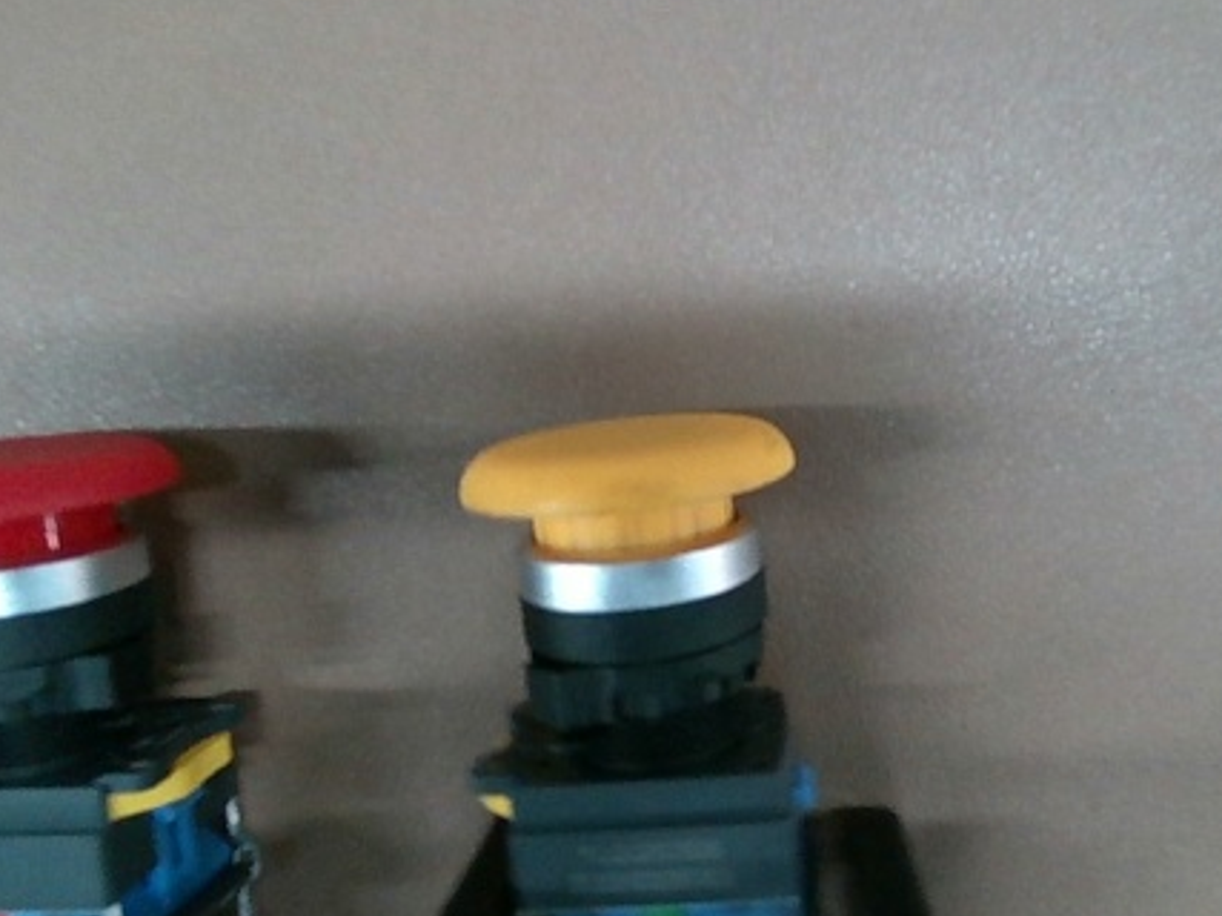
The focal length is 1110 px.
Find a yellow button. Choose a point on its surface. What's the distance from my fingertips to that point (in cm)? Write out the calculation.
Where the fingertips would meet: pixel (694, 865), depth ≈ 16.4 cm
Yellow button: pixel (651, 485), depth ≈ 12.5 cm
Forward = object depth − fingertip depth = 12.5 − 16.4 = -3.9 cm
Right of the fingertips ≈ -0.2 cm
Down from the fingertips ≈ -5.7 cm
Total distance = √(forward² + right² + down²) = √((-3.9)² + (-0.2)² + (-5.7)²) = 6.9 cm
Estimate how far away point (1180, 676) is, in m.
0.153
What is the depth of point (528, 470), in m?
0.125
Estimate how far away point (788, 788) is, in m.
0.126
